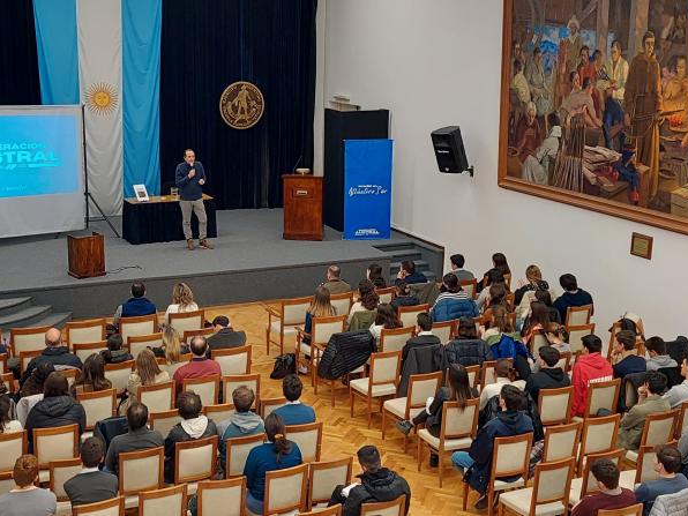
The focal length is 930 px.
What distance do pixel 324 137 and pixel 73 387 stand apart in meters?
9.29

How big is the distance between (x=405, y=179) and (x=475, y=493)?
8.38 m

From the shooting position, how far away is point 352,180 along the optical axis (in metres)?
15.3

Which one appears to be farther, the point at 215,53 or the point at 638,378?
the point at 215,53

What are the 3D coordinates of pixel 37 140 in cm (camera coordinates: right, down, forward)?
(-481, -185, 1454)

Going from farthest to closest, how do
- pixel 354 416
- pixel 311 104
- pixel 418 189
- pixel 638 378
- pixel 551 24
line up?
pixel 311 104 > pixel 418 189 > pixel 551 24 > pixel 354 416 > pixel 638 378

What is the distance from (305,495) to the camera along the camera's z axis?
6546 millimetres

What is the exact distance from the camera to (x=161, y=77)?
17280 millimetres

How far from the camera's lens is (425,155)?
14990 millimetres

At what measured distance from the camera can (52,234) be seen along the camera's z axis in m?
15.4

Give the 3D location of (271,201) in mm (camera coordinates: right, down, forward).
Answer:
(-1449, -1136, 18704)

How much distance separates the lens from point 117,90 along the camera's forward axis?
54.7 feet

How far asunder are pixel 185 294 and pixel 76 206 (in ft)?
19.2

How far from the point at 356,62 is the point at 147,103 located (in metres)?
3.92

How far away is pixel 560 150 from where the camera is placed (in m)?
12.1

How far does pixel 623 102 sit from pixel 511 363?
14.5 ft

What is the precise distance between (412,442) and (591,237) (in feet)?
13.6

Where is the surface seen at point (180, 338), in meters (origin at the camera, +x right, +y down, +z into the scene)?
(-1.71, 0.84, 9.72)

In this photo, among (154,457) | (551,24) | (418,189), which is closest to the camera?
(154,457)

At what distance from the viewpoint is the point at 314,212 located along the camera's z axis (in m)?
15.4

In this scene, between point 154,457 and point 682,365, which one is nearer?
point 154,457

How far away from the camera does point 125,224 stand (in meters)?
15.0

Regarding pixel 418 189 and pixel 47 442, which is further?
pixel 418 189
